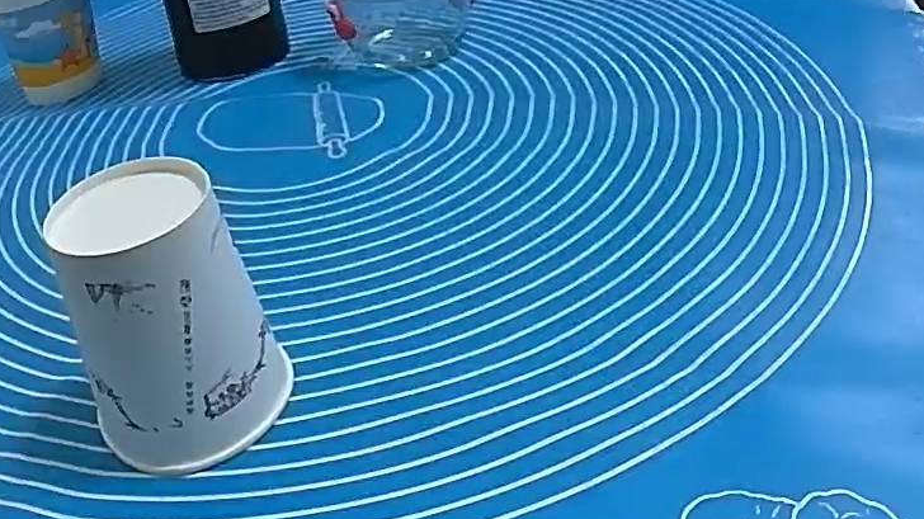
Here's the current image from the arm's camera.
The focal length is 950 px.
Please estimate the real-world length of the white paper cup at column 185, row 363, taking its longest visible dimension. (Unit: m) Tell me briefly.
Answer: 0.097 meters, roughly.
Could you tell me the width of the white paper cup at column 185, row 363? (Unit: m) Tell me briefly.
Answer: About 0.054 meters.
